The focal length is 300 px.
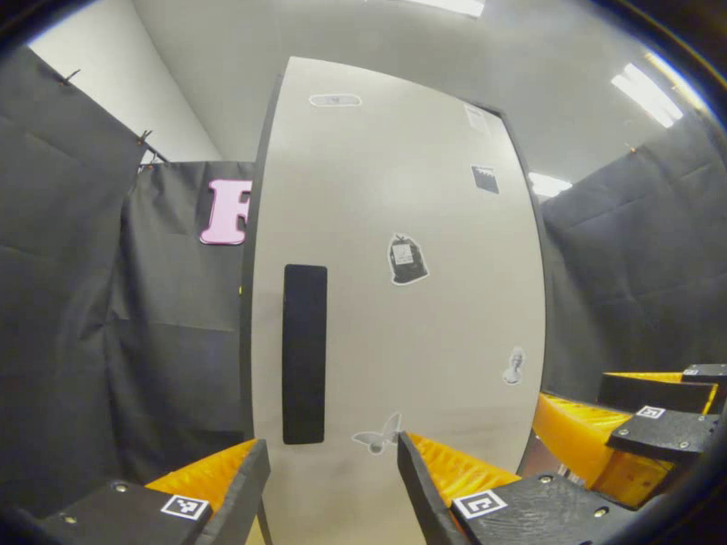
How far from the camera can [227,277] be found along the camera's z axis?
895mm

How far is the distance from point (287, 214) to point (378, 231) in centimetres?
7.0

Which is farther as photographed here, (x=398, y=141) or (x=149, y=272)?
(x=149, y=272)

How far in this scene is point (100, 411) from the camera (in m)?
0.514

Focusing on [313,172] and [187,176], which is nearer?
[313,172]

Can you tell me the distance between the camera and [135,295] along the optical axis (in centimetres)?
73.2

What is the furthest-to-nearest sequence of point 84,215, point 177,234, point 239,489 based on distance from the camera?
1. point 177,234
2. point 84,215
3. point 239,489

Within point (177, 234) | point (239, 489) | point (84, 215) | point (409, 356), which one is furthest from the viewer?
point (177, 234)

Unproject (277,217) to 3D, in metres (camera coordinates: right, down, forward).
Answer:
(-0.061, -0.045, 0.197)

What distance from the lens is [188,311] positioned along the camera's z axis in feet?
2.617

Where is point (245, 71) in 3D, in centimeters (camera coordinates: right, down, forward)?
(-72.7, -158.6, 141.1)

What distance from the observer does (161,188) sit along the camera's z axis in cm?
89.8

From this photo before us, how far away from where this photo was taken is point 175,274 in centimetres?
82.1

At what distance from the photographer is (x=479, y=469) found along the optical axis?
0.085 meters

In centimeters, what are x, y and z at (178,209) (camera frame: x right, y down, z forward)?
(-67.6, -27.9, 90.3)

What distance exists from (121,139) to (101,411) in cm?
111.4

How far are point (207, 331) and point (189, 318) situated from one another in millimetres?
77

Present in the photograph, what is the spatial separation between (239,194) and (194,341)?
2.118 feet

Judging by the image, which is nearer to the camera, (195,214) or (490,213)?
(490,213)

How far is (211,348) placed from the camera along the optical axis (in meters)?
0.786

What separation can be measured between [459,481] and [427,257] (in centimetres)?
18.3

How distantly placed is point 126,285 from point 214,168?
0.627 m

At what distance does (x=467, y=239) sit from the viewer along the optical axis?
9.85 inches
